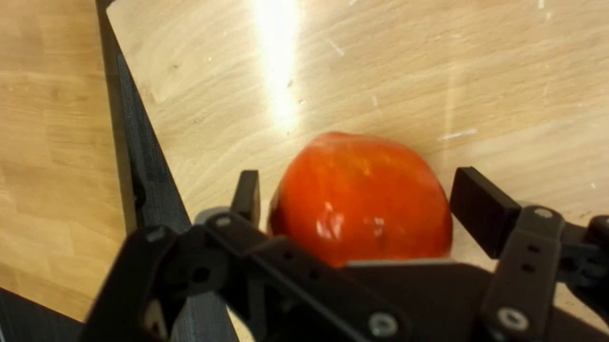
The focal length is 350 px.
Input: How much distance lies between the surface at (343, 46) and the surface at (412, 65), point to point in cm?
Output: About 3.8 centimetres.
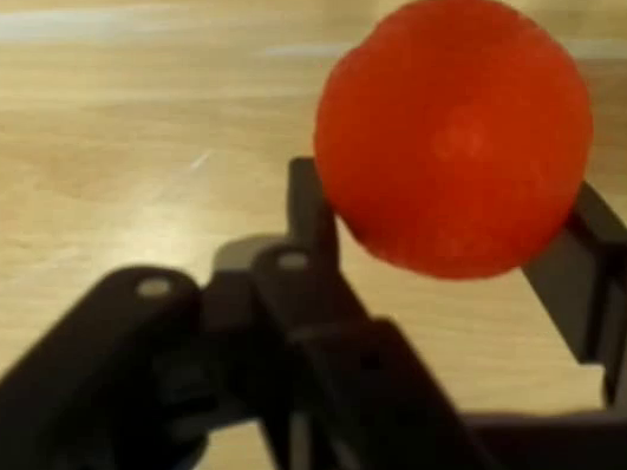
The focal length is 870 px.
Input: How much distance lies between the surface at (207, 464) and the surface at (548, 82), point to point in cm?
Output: About 15.7 centimetres.
